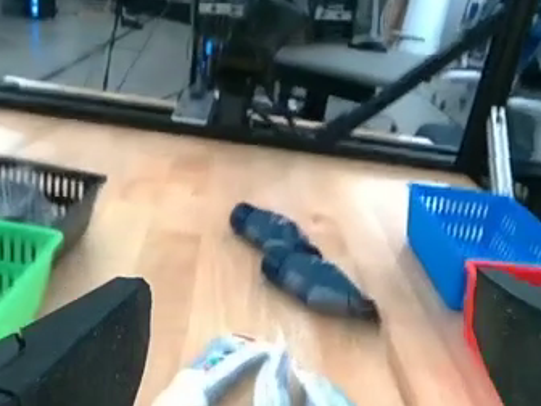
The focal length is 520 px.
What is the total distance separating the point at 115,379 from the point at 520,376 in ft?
0.23

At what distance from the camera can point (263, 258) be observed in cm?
42.2

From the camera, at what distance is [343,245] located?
501 mm

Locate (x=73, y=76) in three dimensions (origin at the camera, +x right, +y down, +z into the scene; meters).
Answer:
(-1.199, -0.766, 3.125)

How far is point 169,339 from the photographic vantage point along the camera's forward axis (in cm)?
34.3

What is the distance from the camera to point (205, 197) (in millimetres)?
553

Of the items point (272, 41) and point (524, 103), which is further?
point (524, 103)

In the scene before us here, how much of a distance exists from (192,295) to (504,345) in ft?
1.03

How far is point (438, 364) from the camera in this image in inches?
14.27

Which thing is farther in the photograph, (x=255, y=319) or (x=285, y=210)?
(x=285, y=210)

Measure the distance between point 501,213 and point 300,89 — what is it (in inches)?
29.29

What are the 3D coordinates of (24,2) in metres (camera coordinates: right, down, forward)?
(-1.882, -1.534, 3.914)

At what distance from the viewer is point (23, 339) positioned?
0.07 metres

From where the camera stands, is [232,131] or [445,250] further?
[232,131]

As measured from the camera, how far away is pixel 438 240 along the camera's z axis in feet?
1.45

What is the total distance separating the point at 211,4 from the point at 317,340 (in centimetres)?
36.0

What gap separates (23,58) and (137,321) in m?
3.72

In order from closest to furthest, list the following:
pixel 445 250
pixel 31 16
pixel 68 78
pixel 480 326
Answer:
pixel 480 326
pixel 445 250
pixel 68 78
pixel 31 16

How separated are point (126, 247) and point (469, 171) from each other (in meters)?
0.53

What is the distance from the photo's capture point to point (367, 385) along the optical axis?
1.093 ft

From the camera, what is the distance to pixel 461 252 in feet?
1.32

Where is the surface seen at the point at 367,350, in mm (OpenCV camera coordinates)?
(67, 102, 365)

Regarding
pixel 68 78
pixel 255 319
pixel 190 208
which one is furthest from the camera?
pixel 68 78
